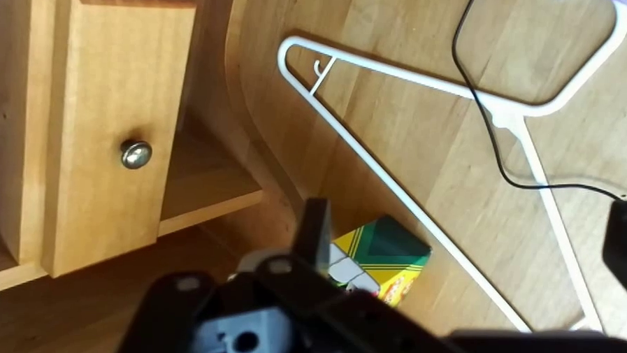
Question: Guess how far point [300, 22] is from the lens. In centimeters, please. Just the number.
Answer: 49.1

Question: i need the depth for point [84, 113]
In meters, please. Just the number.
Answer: 0.335

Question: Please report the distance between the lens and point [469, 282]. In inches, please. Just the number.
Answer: 17.2

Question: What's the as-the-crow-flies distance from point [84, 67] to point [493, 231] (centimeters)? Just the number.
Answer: 31.5

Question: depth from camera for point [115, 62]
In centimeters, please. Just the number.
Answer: 33.1

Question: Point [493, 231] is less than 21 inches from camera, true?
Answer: Yes.

